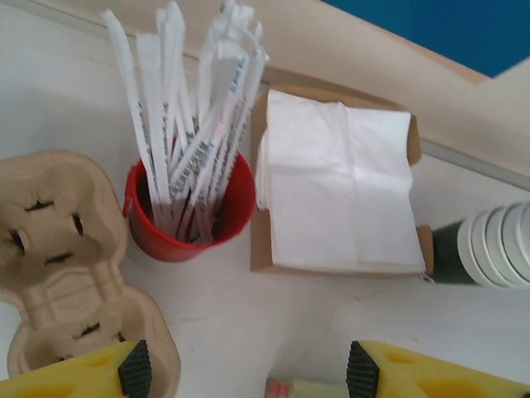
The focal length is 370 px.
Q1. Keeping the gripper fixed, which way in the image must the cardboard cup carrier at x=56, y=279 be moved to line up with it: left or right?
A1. Right.

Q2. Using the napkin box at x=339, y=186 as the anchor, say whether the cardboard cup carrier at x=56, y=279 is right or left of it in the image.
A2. Left.

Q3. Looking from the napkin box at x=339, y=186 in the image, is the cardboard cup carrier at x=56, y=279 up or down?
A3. Down.

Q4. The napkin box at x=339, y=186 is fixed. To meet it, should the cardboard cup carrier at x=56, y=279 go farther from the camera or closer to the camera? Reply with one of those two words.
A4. Farther.

